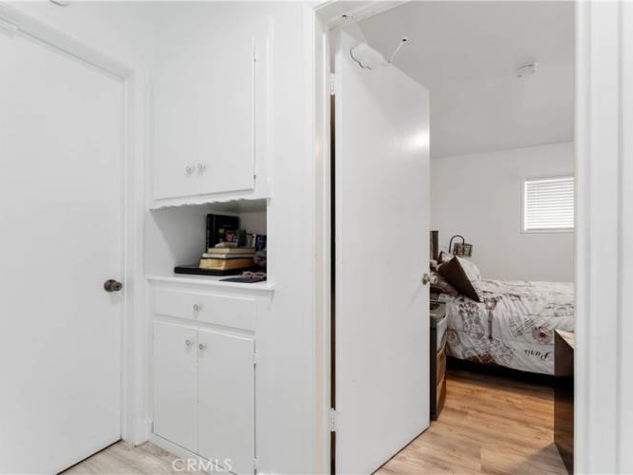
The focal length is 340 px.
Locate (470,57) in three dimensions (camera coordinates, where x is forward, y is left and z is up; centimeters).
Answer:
(241, -106, 125)

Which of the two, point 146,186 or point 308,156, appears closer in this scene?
point 308,156

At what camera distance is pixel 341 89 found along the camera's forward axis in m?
1.41

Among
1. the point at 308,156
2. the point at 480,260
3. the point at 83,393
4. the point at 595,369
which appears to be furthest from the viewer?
the point at 480,260

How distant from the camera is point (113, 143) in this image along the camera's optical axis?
1.69 meters

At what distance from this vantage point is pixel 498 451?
1.81m

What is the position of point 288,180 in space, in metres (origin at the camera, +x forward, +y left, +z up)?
(1.36, 0.12, 0.23)

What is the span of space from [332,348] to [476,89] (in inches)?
104

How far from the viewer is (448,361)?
3.03m

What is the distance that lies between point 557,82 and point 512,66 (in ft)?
1.89

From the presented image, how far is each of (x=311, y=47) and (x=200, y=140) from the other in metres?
0.66

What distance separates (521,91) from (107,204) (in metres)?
3.31

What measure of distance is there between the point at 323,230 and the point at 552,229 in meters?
4.56

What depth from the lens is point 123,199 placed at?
5.66 feet

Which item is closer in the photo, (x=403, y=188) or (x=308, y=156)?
(x=308, y=156)

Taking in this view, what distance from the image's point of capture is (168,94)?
1699 mm

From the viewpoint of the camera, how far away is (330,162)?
4.71 feet

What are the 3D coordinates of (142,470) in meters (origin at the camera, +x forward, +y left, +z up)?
(1.51, 0.81, -1.08)

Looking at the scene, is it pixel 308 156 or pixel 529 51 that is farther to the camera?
pixel 529 51

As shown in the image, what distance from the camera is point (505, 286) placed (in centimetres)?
350

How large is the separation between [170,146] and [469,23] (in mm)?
1847

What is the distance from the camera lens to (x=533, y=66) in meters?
2.50

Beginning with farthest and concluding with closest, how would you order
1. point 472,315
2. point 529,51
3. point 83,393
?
1. point 472,315
2. point 529,51
3. point 83,393
